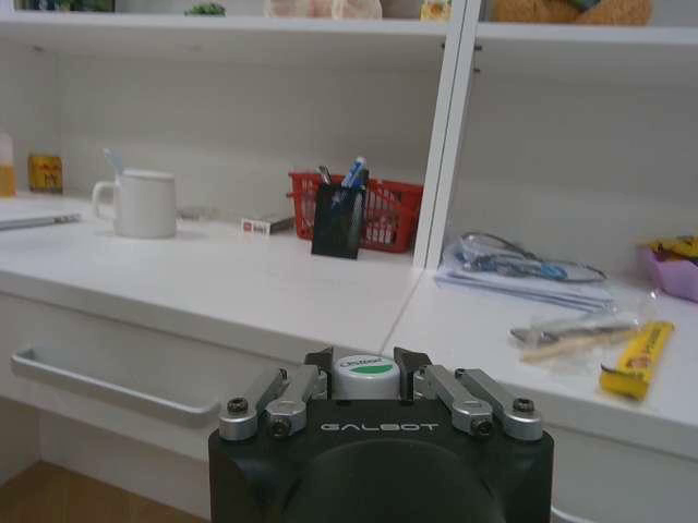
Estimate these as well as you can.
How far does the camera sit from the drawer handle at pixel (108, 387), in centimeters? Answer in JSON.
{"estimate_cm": 38.9}
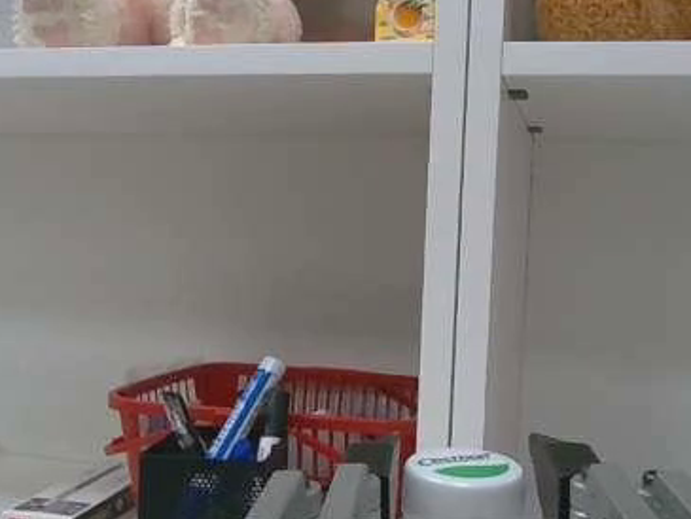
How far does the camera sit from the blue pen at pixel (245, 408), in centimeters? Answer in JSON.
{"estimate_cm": 47.5}
